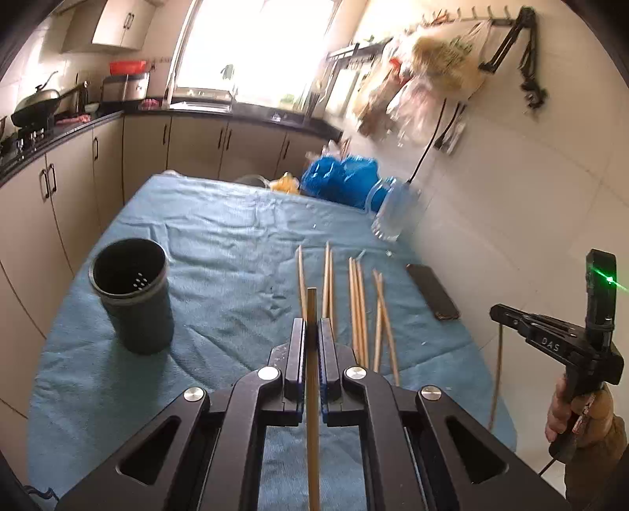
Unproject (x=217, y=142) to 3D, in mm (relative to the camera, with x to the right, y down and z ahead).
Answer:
(-584, -744, 1279)

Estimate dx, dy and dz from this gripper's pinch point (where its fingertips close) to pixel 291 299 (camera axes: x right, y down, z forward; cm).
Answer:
(-3.1, 1.9, 22.2)

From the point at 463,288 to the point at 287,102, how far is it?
75.66 inches

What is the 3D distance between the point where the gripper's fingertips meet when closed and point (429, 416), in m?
0.09

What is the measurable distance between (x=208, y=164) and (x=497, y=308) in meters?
1.59

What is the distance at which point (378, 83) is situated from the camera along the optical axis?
0.86 meters

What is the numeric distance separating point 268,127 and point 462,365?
58.71 inches

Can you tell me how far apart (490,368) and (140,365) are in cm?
69.4

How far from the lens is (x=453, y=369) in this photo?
1.079 feet

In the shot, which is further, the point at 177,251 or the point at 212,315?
the point at 177,251

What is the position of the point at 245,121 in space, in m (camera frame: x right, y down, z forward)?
(-0.399, -0.854, 1.237)

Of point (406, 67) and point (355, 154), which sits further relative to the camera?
point (355, 154)

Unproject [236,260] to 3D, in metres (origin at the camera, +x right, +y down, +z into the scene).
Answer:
(-0.122, -0.003, 0.377)

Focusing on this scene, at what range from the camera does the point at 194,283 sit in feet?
1.02

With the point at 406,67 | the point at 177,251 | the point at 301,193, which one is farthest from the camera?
the point at 301,193

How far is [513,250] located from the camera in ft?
1.41

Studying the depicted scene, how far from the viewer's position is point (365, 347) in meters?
0.32

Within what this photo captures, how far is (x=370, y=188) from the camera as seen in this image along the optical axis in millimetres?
808

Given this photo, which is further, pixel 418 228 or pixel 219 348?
pixel 418 228

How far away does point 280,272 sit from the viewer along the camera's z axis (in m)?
0.39

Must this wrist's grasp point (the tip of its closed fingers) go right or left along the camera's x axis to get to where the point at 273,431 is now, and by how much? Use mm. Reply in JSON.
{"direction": "left", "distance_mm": 39}

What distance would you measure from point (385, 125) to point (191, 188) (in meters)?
0.88

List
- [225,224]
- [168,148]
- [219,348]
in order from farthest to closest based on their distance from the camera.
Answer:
[168,148], [225,224], [219,348]

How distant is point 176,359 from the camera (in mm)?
219

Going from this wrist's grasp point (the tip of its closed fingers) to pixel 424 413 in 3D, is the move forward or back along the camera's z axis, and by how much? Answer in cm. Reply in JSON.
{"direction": "back", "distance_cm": 8.0}

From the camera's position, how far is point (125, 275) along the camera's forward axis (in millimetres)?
198

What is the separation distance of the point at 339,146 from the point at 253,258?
1.29 metres
